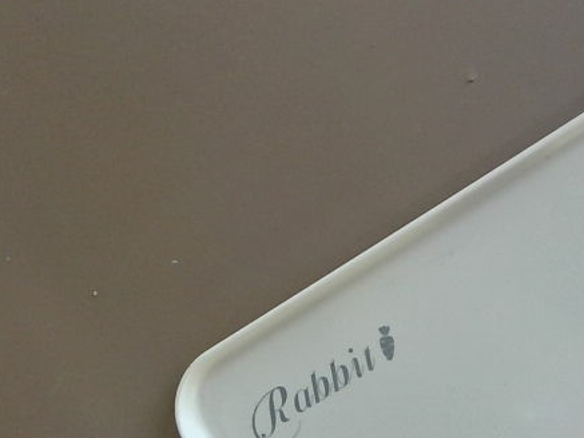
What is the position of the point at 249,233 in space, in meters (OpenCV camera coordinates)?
(-0.022, 0.007, 0.309)

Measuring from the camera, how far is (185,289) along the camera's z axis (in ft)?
1.025

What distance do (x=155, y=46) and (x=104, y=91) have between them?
35mm

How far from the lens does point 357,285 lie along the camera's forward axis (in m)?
0.302

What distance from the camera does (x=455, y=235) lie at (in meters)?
0.299

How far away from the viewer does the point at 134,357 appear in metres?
0.316

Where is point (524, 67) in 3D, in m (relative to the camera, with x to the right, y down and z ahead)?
(0.110, -0.072, 0.298)

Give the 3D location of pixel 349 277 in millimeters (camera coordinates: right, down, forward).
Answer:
(28, 29, 303)

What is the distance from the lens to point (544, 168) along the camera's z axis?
0.296 meters

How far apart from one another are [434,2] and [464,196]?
0.095 m

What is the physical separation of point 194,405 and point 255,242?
8.7 cm

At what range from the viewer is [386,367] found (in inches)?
11.76

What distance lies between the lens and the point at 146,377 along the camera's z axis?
0.316 m

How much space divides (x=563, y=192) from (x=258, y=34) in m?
0.165

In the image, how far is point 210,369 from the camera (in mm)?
306

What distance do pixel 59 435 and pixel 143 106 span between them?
181 millimetres

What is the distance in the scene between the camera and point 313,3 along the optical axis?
1.002 feet

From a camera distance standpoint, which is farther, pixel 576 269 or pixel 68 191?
pixel 68 191

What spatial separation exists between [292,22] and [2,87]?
15.5cm
